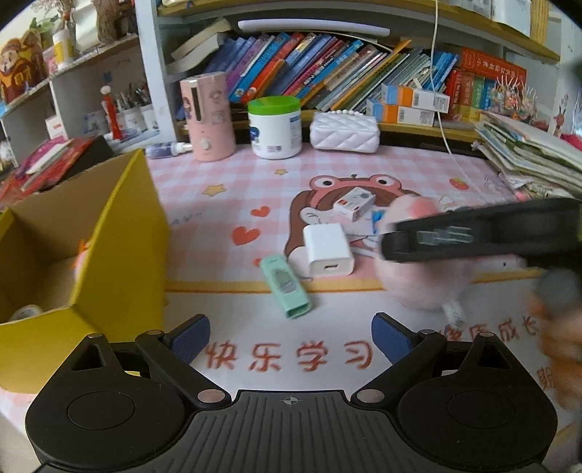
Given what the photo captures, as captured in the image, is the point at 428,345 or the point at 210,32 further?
the point at 210,32

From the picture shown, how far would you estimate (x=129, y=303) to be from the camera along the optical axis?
0.171 metres

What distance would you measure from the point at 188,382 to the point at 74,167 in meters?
0.678

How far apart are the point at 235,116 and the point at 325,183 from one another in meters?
0.296

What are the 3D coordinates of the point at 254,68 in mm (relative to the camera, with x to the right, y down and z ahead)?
(-87, -408, 503)

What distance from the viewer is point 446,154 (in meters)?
0.500

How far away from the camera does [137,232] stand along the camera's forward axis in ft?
0.712

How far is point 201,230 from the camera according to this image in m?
0.335

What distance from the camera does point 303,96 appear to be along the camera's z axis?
54.7 cm

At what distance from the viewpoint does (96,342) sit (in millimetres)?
76

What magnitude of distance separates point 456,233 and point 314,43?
56.9 cm

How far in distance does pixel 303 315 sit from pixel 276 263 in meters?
0.056

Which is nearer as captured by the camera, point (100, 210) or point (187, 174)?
point (100, 210)

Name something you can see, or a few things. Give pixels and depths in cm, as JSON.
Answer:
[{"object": "plush", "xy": [432, 284], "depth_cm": 17.1}, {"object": "white charger", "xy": [329, 250], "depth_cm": 26.3}, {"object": "white quilted case", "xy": [346, 131], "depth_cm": 44.5}, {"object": "green-lidded jar", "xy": [275, 127], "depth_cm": 42.5}, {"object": "pink cylinder", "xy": [207, 116], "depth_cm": 42.4}, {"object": "yellow cardboard box", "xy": [120, 254], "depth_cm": 17.4}]

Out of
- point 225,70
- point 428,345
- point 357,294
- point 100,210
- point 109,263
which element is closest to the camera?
point 428,345

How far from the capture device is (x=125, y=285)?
17.2 centimetres

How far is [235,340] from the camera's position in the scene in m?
0.224

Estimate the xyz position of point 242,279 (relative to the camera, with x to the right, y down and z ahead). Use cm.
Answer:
(-5.1, 3.0, 27.4)
